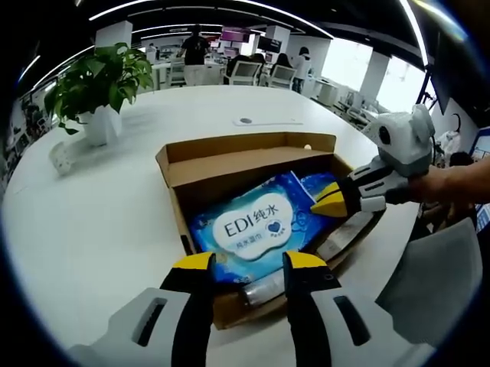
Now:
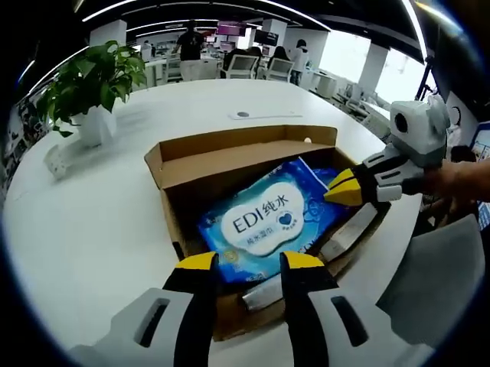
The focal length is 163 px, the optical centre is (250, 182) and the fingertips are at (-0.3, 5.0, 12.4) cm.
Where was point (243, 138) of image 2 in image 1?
[246, 144]
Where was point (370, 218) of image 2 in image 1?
[366, 221]
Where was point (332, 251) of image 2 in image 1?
[329, 250]
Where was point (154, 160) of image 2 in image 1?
[163, 160]
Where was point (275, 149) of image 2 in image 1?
[275, 155]
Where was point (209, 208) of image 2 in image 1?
[203, 211]
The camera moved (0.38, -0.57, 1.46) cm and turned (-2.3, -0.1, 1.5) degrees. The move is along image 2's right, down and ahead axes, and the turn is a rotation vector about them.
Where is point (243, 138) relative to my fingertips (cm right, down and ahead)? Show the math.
Same point in image 1: (246, 144)
Lens distortion: small
Without the rotation = (246, 144) rotated by (2.3, 0.1, -1.5) degrees = (245, 137)
Shift in x = 245 - 243 = 2 px, too small to triangulate
Estimated depth ≈ 34.3 cm
Right of the camera ≈ -1.5 cm
Down from the camera ≈ -9.5 cm
From the fingertips = (right, down, depth) - fingertips = (-1.5, -9.5, 34.3) - (-0.3, 5.0, 12.4) = (-1.2, -14.5, 21.9) cm
Between the fingers? no
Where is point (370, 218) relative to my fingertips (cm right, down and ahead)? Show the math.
Same point in image 1: (366, 221)
Lens distortion: too large to triangulate
Estimated depth ≈ 19.4 cm
Right of the camera ≈ 18.4 cm
Down from the camera ≈ 5.5 cm
From the fingertips = (right, down, depth) - fingertips = (18.4, 5.5, 19.4) - (-0.3, 5.0, 12.4) = (18.7, 0.5, 7.0) cm
Between the fingers? no
